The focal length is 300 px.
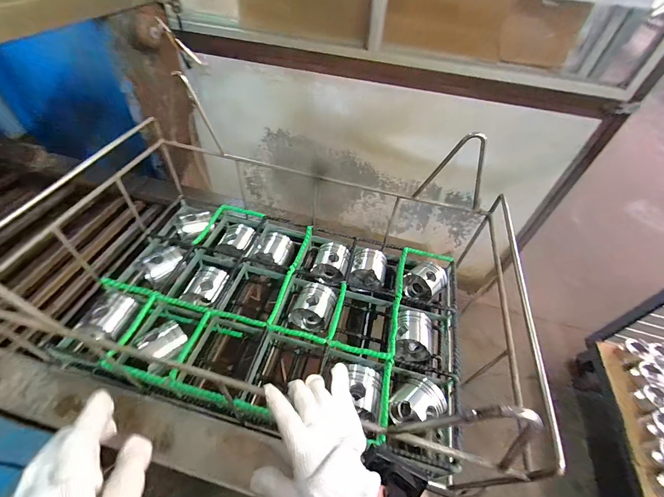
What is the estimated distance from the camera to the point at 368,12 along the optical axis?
1.01 metres

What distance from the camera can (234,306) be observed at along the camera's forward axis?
0.77 meters

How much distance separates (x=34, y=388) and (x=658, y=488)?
1717mm

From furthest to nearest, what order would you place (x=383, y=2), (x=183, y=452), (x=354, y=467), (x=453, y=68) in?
(x=453, y=68) > (x=383, y=2) > (x=183, y=452) > (x=354, y=467)

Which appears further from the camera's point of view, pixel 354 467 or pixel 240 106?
pixel 240 106

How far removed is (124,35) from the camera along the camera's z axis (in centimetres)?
76.4

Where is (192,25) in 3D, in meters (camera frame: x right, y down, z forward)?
(-0.506, -0.811, 1.102)

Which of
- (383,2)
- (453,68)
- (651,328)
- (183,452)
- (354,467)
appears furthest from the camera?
(651,328)

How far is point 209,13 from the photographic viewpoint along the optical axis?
3.559ft

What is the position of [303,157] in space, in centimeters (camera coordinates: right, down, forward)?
(-13.0, -41.3, 137.2)

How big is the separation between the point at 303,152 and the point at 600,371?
1.63 metres

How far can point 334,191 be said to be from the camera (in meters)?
1.48

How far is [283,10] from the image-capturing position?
108.4 cm

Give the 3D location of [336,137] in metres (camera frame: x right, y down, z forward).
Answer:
(0.019, -0.462, 1.266)

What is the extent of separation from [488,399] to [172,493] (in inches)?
41.33

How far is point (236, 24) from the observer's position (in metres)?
1.10

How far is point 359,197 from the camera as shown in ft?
4.68

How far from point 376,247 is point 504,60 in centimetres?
76.7

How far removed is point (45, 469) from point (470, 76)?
4.476 ft

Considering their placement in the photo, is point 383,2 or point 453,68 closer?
point 383,2

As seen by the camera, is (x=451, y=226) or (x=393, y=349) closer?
(x=393, y=349)

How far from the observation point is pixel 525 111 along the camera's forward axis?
3.671 feet

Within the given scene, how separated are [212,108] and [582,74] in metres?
1.34
